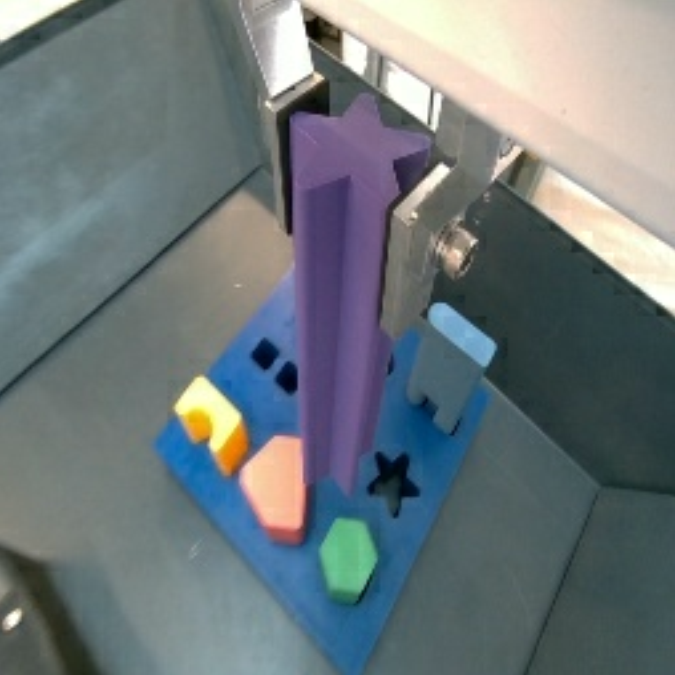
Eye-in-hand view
How far off is the spot at pixel (649, 437) from the blue board at pixel (426, 474)?
A) 9.6 cm
B) 42.3 cm
C) 20.1 cm
Answer: C)
So how far away from us is the blue board at pixel (426, 474) in this picture?
A) 37.5 cm
B) 52.6 cm
Answer: A)
Which of these is closer to the viewer: the spot at pixel (471, 179) or the spot at pixel (102, 256)?
A) the spot at pixel (102, 256)
B) the spot at pixel (471, 179)
Answer: B)
Range to the spot at pixel (399, 421)?
A) 85.7 cm
B) 39.4 cm
C) 186.6 cm
D) 406.4 cm
Answer: B)
Where along the depth axis is the spot at pixel (649, 437), counting from the camera?
A) 17.8 cm
B) 78.3 cm
C) 8.5 cm
D) 37.3 cm
Answer: D)
